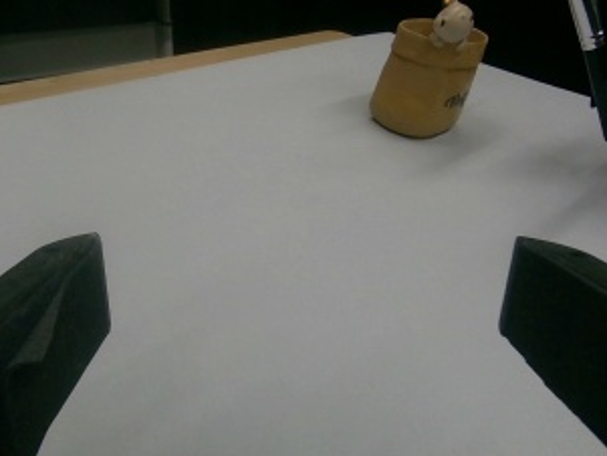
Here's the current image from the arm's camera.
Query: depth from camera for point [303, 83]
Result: Close to 459 mm.
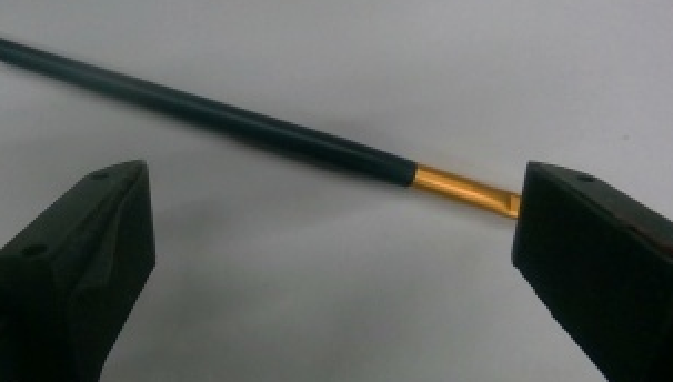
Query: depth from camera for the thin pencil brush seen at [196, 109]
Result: Close to 115 mm.
